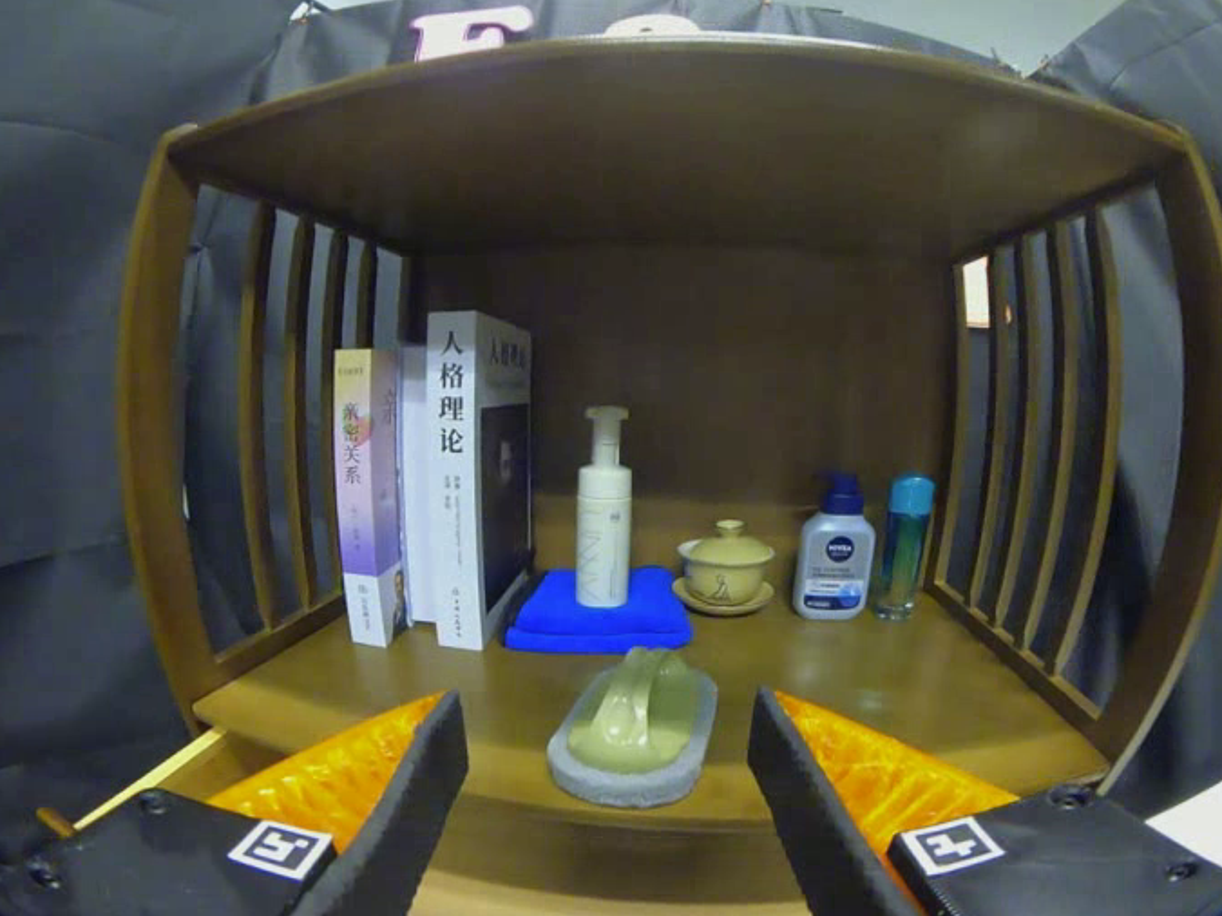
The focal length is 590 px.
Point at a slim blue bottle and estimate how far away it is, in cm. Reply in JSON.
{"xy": [902, 542], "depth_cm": 44.3}
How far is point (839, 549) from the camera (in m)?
0.450
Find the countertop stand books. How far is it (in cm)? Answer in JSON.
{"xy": [458, 482], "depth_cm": 38.3}
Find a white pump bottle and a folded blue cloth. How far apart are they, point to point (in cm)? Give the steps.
White pump bottle: pixel (603, 509), depth ~ 45.4 cm
Folded blue cloth: pixel (600, 620), depth ~ 41.0 cm
Gap across the image ~ 8.7 cm
Depth gap = 45.4 - 41.0 = 4.4 cm
Total distance = sqrt(gap across the image**2 + depth gap**2) = sqrt(8.7**2 + 4.4**2) = 9.7 cm
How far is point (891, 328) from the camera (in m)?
0.507
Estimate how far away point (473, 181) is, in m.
0.347
